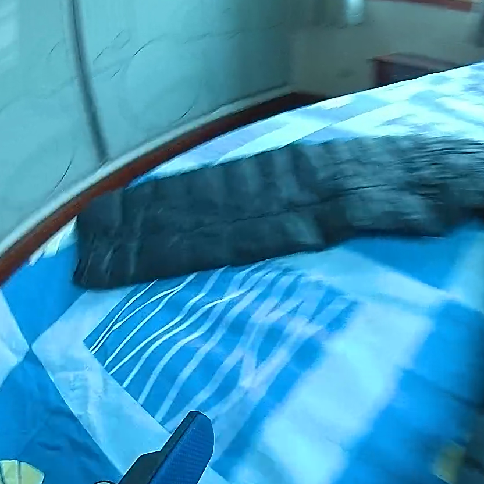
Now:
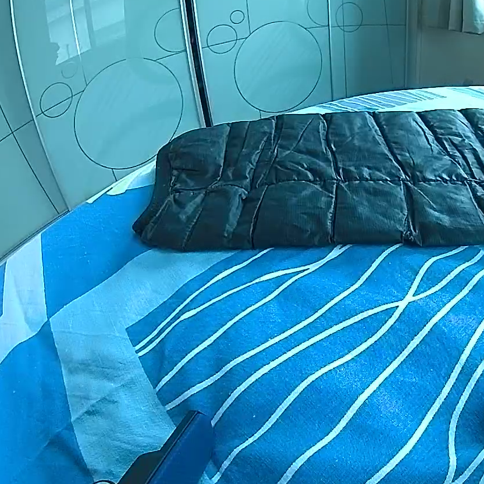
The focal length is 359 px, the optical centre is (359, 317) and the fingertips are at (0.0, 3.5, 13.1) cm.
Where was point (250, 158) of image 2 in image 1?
[138, 218]
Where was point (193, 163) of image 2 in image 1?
[103, 227]
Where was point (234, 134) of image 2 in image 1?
[126, 199]
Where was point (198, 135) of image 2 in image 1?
[102, 202]
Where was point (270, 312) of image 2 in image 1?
[158, 316]
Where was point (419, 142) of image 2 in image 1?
[245, 188]
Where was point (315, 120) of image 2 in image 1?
[179, 180]
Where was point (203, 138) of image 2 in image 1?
[107, 205]
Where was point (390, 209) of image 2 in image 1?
[220, 245]
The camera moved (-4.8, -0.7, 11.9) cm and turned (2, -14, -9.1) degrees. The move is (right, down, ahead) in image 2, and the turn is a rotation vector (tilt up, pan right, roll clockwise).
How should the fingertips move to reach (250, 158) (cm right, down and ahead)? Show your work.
In image 1: (138, 218)
Lens distortion: too large to triangulate
Depth ≈ 21.0 cm
Right of the camera ≈ -7.1 cm
Down from the camera ≈ -10.4 cm
From the fingertips = (right, down, depth) - fingertips = (-7.1, -10.4, 21.0) - (0.0, 3.5, 13.1) = (-7.1, -13.9, 7.9) cm
Would the fingertips close on that exact spot? no
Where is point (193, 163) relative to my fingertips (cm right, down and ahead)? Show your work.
In image 1: (103, 227)
Lens distortion: too large to triangulate
Depth ≈ 20.4 cm
Right of the camera ≈ -11.0 cm
Down from the camera ≈ -10.2 cm
From the fingertips = (right, down, depth) - fingertips = (-11.0, -10.2, 20.4) - (0.0, 3.5, 13.1) = (-11.0, -13.7, 7.3) cm
Would the fingertips close on that exact spot? no
